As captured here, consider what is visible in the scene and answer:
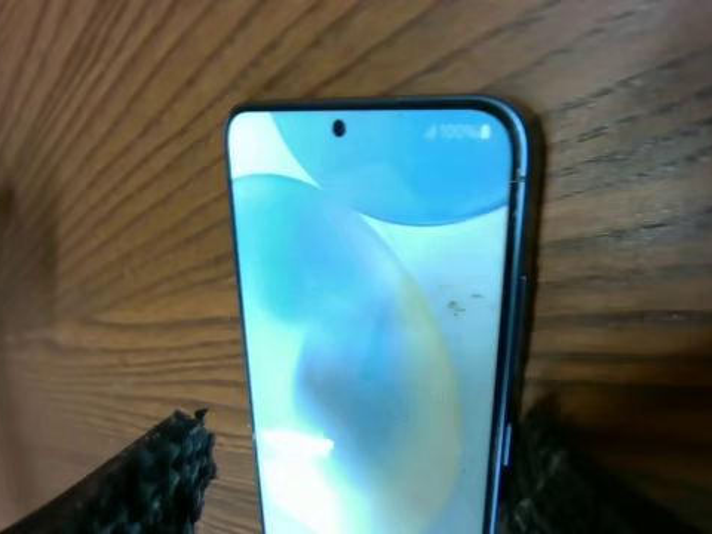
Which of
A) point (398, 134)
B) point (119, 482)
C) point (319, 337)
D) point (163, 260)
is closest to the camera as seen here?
point (119, 482)

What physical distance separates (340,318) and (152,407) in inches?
5.19

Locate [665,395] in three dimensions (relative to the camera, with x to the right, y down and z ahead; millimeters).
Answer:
(52, 22, 79)

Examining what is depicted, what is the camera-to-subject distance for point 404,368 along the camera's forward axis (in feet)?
0.327

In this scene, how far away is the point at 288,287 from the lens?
115mm

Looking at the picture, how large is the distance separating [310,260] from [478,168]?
4.4 centimetres

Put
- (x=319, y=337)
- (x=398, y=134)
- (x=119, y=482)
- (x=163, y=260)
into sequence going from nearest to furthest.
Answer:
(x=119, y=482) < (x=398, y=134) < (x=319, y=337) < (x=163, y=260)

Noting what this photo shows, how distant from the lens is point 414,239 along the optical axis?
0.090 m

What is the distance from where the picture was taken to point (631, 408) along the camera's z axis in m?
0.083

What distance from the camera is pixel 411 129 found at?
0.278 feet

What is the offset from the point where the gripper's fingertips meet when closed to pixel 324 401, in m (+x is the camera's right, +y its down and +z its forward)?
(-0.010, -0.002, 0.023)

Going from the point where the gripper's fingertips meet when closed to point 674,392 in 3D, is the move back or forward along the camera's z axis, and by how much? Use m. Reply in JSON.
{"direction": "back", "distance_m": 0.017}

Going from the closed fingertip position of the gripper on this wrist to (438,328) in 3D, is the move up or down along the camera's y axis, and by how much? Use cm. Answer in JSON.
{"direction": "up", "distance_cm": 2.3}

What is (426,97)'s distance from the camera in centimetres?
8.5

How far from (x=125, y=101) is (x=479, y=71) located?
0.396 ft

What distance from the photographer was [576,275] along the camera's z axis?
0.273ft

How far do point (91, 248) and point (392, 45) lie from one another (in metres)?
0.159

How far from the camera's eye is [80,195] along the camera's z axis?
19.1 centimetres

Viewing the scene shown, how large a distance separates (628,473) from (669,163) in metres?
0.056

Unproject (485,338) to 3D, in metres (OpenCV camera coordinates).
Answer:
(0.024, 0.013, 0.087)

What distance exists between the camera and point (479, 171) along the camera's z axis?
0.079m

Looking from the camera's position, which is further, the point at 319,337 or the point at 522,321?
the point at 319,337

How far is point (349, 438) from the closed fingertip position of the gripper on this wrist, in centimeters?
2.2

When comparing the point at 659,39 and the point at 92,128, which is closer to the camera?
the point at 659,39

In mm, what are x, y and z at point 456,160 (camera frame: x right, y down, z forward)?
(17, -18, 81)

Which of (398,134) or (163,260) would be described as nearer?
(398,134)

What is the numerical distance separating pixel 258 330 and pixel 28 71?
155mm
